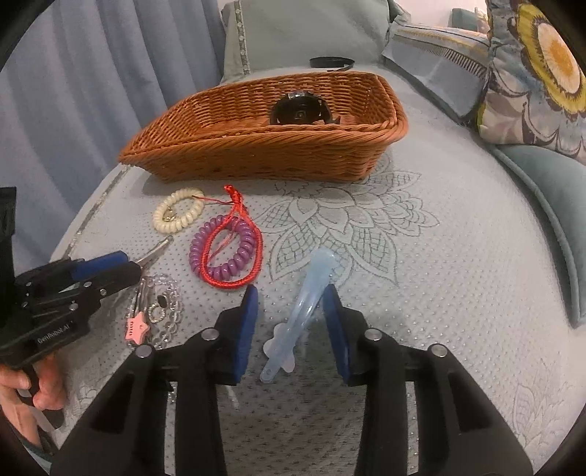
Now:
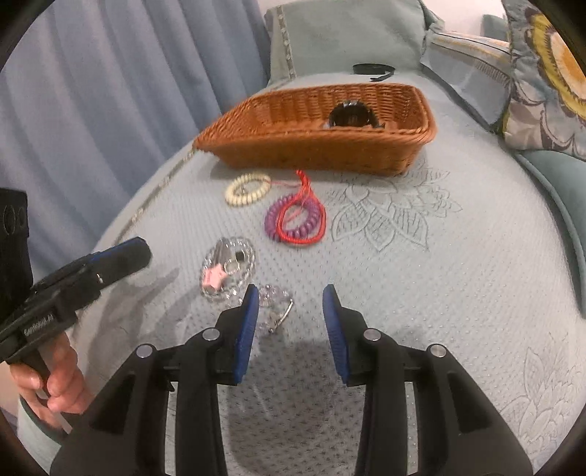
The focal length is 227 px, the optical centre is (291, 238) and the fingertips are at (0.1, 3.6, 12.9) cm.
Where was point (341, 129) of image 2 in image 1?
[286, 127]
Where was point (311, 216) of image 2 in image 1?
[243, 247]
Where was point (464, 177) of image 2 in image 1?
[438, 180]
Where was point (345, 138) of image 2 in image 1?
[289, 138]
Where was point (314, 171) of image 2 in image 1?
[252, 182]
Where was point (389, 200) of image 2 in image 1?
[346, 217]
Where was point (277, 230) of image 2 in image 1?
[201, 267]
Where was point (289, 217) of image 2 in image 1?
[217, 248]
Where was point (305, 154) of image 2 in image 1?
[241, 160]
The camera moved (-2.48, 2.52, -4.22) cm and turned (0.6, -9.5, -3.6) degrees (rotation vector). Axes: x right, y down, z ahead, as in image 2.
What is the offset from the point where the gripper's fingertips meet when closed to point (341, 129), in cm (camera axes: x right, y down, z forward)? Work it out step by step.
Same point in image 1: (286, 127)
Lens distortion: too large to triangulate
Depth ≈ 17.7 cm
Right of the camera ≈ 4.3 cm
Down from the camera ≈ -9.4 cm
Offset = (right, down, depth) - fingertips = (4.3, -9.4, 17.7) - (0.1, 3.6, 12.9) = (4.2, -13.0, 4.8) cm
Between the fingers? no
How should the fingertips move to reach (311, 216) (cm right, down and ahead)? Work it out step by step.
Same point in image 1: (243, 247)
Lens distortion: small
Without the rotation = (243, 247) rotated by (-0.6, 9.5, 3.6) degrees = (281, 247)
Disparity in y = 247 - 216 = 31 px
Pixels from centre = 247 - 238 = 9 px
Depth = (focal length · move down - pixels from centre · move ahead) / disparity = (227 · 2.52 - 9 · (-4.22)) / 31 = (572.04 - (-37.98)) / 31 = 610.02 / 31 = 19.7 cm
Right of the camera = (x - centre x) · depth / focal length = (311 - 291) · 19.7 / 227 = 1.7 cm
Down from the camera = (y - centre y) · depth / focal length = (216 - 238) · 19.7 / 227 = -1.9 cm
Offset = (right, down, depth) - fingertips = (1.7, -1.9, 19.7) - (0.1, 3.6, 12.9) = (1.6, -5.5, 6.8) cm
Between the fingers? no
